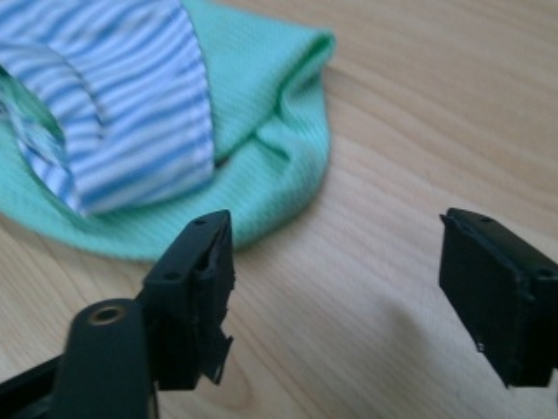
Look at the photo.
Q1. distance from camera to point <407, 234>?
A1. Point <407, 234> is at a depth of 13.4 cm.

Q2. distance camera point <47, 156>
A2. Point <47, 156> is at a depth of 14.3 cm.

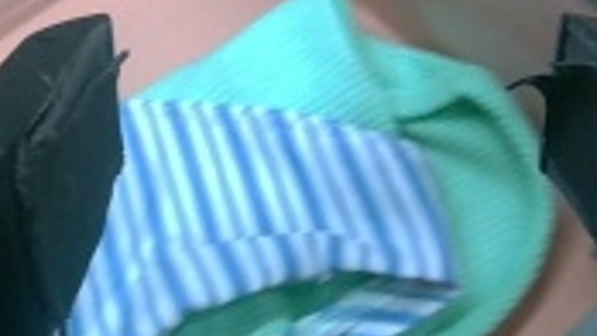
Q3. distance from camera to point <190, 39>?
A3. Point <190, 39> is at a depth of 29.2 cm.

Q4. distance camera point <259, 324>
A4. Point <259, 324> is at a depth of 21.1 cm.

